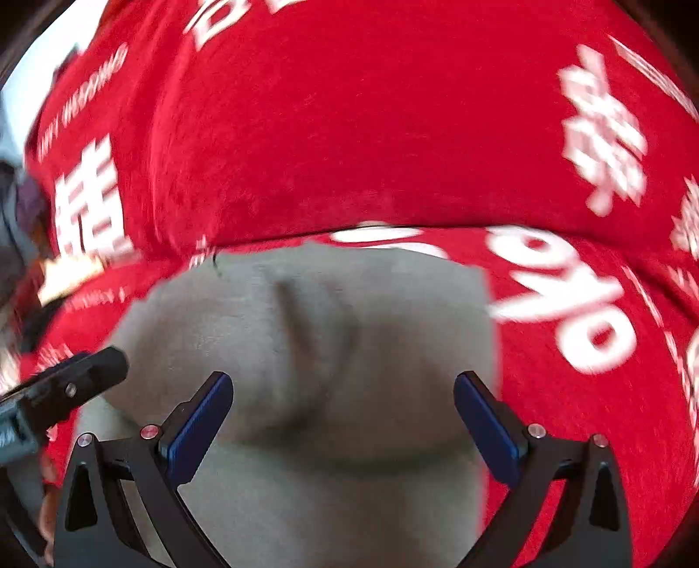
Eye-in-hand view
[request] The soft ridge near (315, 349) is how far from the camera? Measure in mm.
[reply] Depth: 172 mm.
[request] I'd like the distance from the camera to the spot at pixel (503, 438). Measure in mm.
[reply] Its depth is about 65 mm.
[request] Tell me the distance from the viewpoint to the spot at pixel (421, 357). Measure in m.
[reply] About 0.158 m.
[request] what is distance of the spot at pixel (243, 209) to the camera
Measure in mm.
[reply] Approximately 316 mm.
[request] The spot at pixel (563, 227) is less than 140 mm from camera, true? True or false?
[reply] False.
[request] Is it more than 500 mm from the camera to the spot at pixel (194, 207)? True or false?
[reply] False.
